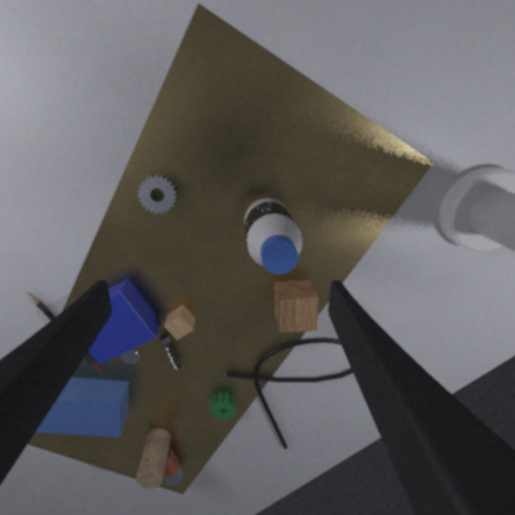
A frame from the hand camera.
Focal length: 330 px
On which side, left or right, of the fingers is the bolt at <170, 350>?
That's left.
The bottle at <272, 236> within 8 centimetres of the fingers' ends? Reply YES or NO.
NO.
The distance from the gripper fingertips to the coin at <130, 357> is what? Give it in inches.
Roughly 12.8 inches.
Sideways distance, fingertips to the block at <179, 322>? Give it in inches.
2.4 inches left, more or less.
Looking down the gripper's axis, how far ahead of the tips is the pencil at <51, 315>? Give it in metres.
0.201 metres ahead.
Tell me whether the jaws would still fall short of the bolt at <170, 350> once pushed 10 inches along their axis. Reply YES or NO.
NO.
